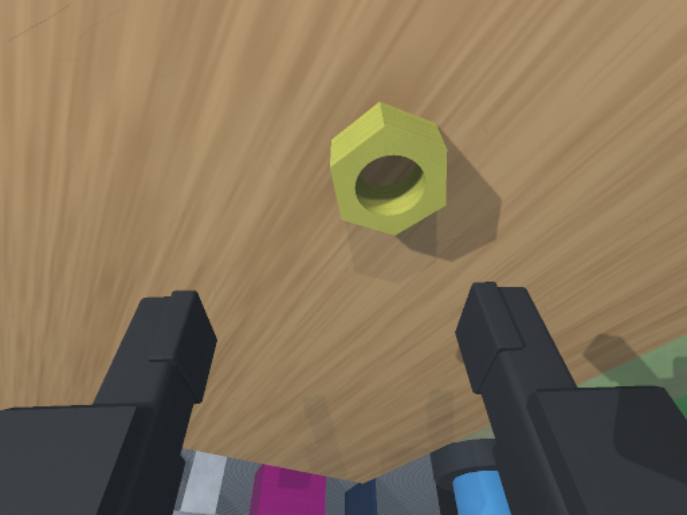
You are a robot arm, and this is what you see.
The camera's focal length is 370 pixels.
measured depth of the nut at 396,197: 144 millimeters
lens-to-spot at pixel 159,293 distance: 198 millimeters
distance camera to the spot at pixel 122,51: 118 millimeters
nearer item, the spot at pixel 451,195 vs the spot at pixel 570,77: The spot at pixel 570,77
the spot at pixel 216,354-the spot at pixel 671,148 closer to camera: The spot at pixel 671,148
